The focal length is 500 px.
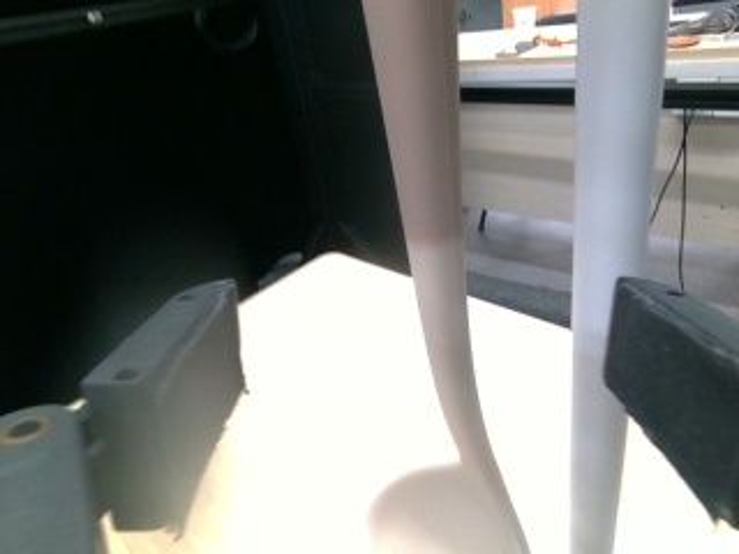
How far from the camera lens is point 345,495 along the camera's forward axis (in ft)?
1.287

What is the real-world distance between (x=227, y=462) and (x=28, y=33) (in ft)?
3.761

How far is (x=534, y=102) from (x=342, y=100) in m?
0.602

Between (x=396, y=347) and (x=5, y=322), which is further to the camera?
(x=5, y=322)

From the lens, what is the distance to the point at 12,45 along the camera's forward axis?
109.0 centimetres

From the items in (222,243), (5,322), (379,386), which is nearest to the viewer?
(379,386)

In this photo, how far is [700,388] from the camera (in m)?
0.073

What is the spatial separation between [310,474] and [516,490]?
16.3 cm

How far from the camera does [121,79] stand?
127.7cm

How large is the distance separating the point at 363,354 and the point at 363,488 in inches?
6.55

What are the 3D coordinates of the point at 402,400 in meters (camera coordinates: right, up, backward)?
(0.032, -0.116, -0.471)

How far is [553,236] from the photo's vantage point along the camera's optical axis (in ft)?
6.670

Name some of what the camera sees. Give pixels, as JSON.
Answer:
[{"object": "spoon handle", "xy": [433, 231]}]

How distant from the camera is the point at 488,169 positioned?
5.611 ft

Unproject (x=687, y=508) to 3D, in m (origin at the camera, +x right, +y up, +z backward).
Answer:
(0.218, -0.160, -0.339)

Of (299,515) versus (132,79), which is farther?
(132,79)

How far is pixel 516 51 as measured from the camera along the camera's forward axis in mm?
1493

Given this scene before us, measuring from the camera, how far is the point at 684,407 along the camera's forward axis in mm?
77
